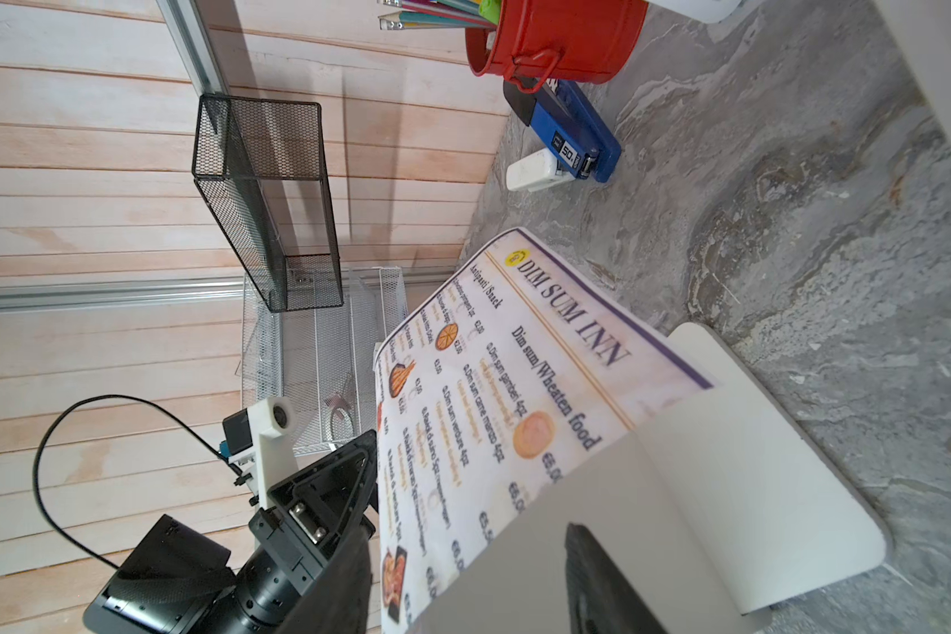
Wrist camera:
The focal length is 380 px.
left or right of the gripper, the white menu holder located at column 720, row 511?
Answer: Right, as far as I can tell.
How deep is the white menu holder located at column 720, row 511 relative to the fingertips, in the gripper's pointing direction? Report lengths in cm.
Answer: Approx. 12.0cm.
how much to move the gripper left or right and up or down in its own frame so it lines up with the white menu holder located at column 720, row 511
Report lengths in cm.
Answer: Shift 17.0cm right and 13.0cm down.
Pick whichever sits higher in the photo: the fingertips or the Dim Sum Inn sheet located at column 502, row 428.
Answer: In the photo, the Dim Sum Inn sheet located at column 502, row 428 appears higher than the fingertips.
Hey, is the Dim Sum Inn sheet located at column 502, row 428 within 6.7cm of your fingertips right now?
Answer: yep
